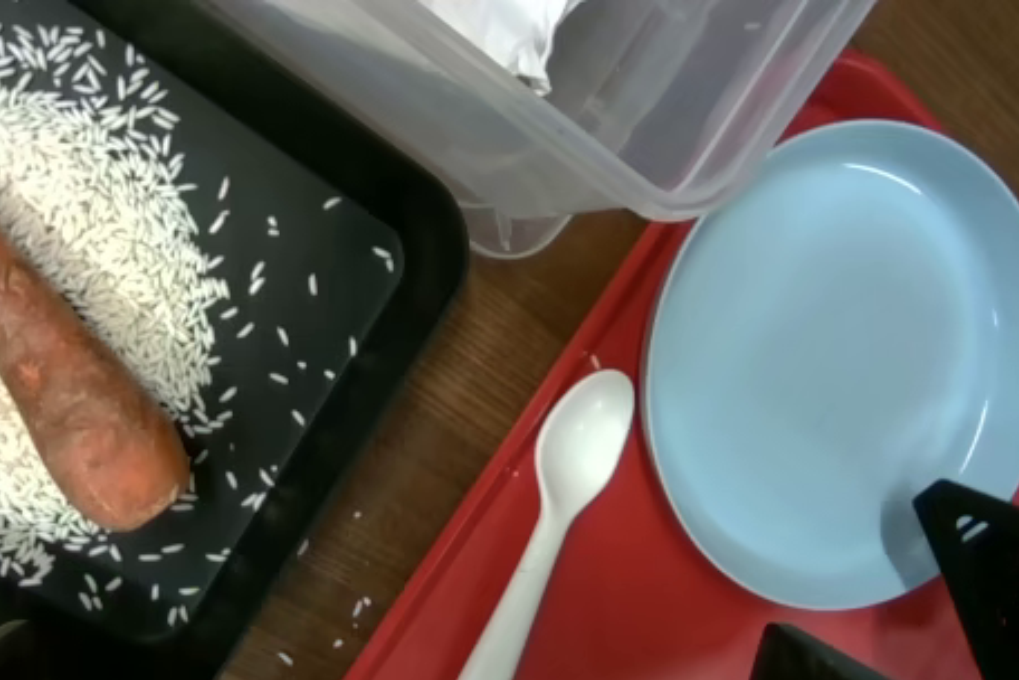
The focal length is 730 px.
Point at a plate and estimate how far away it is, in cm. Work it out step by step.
Location: (848, 370)
Edges: (686, 529), (1015, 200)
Apparent size = √((1015 − 686)² + (529 − 200)²) = 465 px
True size ≈ 18.2 cm
Depth = focal length × true size / apparent size = 730 × 18.2 / 465 = 28.6 cm
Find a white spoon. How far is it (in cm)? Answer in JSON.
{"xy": [591, 421], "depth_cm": 26.1}
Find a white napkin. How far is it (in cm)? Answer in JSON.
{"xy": [517, 48], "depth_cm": 21.9}
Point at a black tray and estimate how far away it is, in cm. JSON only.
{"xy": [298, 155], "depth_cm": 23.6}
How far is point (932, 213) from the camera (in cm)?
28.8
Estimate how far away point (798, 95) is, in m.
0.161
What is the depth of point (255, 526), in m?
0.248
